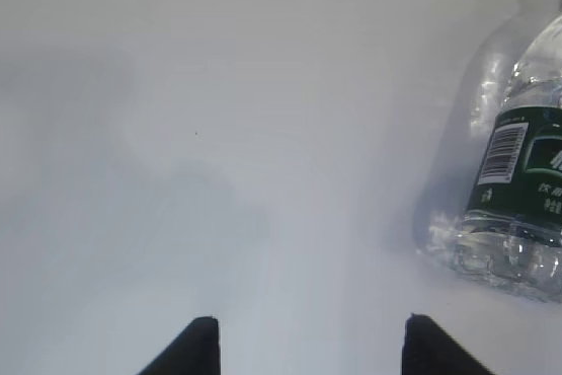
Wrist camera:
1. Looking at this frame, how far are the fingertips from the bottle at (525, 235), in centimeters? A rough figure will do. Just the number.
15
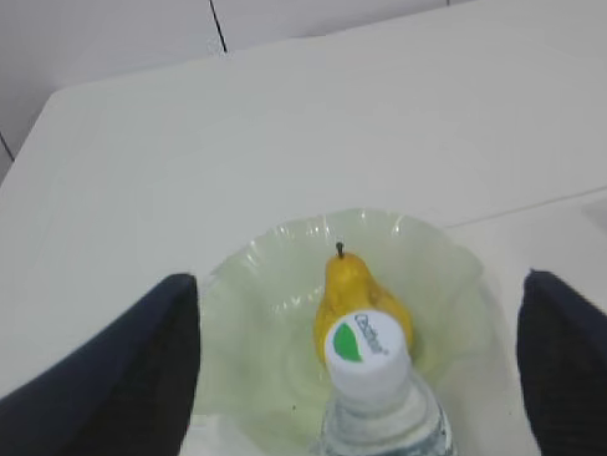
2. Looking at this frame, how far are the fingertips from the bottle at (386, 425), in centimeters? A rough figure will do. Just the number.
15
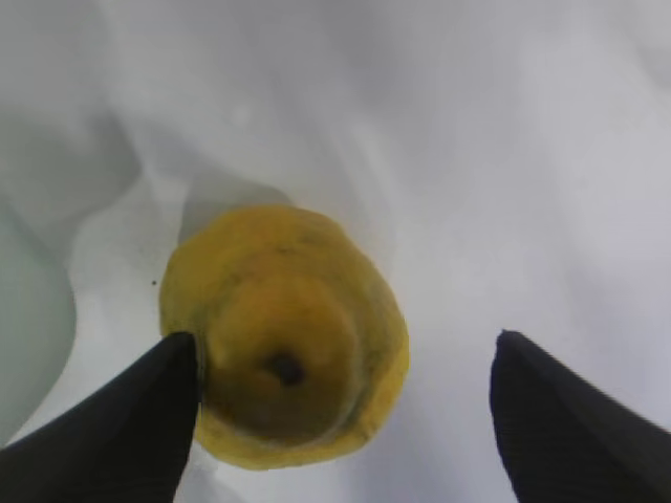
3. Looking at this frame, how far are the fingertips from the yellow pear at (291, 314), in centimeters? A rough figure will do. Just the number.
3
